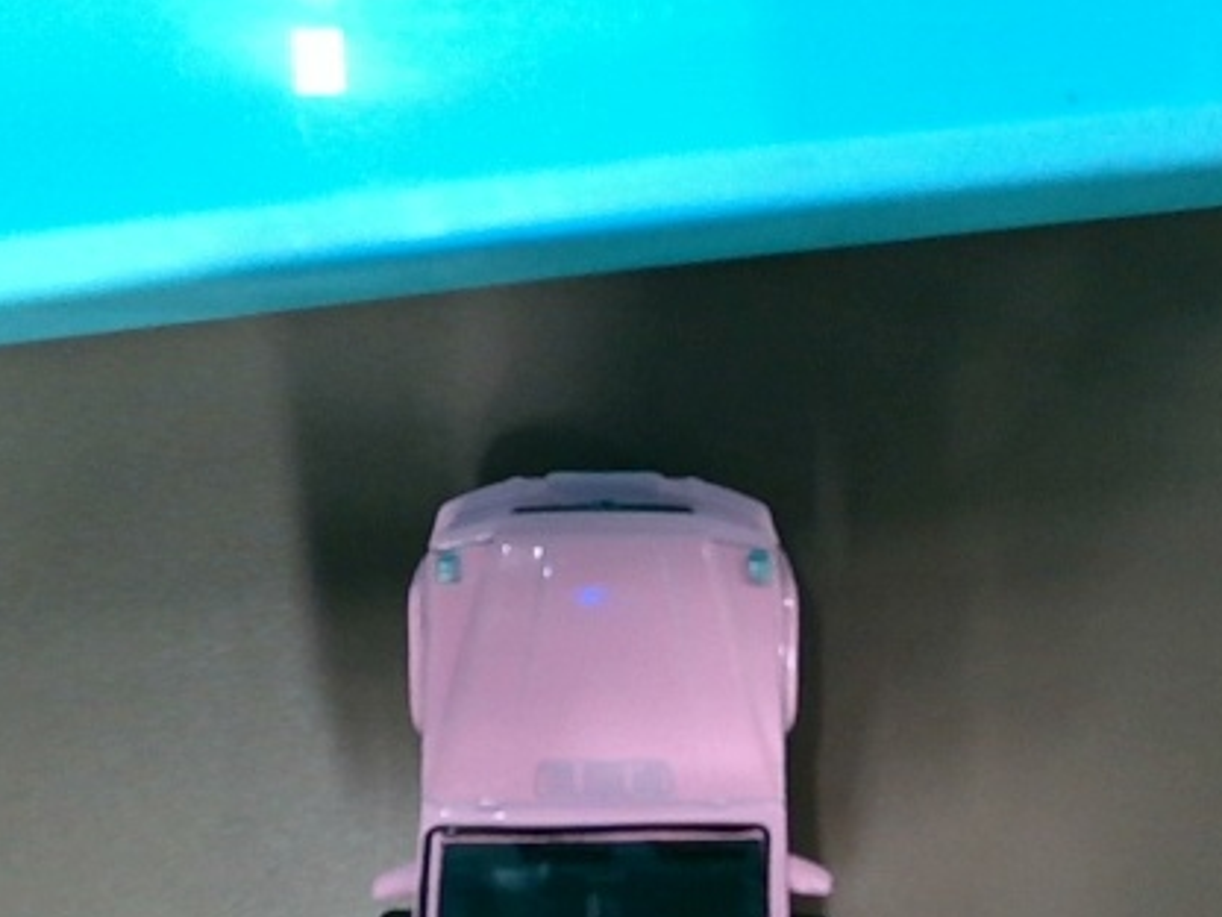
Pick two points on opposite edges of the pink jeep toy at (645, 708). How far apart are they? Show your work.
Actual span ≈ 5.1 cm
Endpoints: (412, 713), (794, 706)
Span in pixels = √((794 − 412)² + (713 − 706)²) = 382 px
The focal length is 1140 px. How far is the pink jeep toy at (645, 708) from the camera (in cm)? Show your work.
Distance = focal length × actual span / span in pixels = 1140 × 5.1 / 382 = 15.2 cm
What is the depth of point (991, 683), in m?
0.19
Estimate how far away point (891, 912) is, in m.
0.20
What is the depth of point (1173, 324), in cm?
18.3
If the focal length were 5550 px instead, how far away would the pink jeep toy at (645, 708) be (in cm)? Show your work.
Distance = focal length × actual span / span in pixels = 5550 × 5.1 / 382 = 74.1 cm
